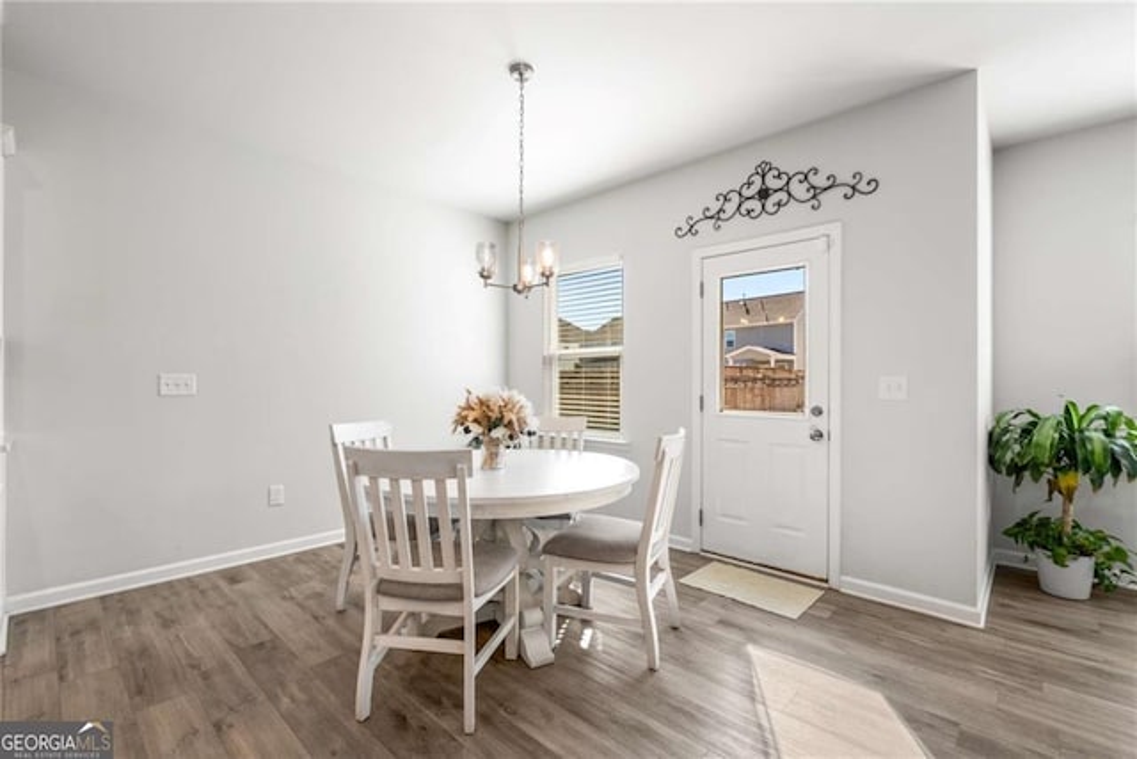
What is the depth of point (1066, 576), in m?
2.79
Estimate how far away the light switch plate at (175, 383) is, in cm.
312.9
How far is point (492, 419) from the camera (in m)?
2.44
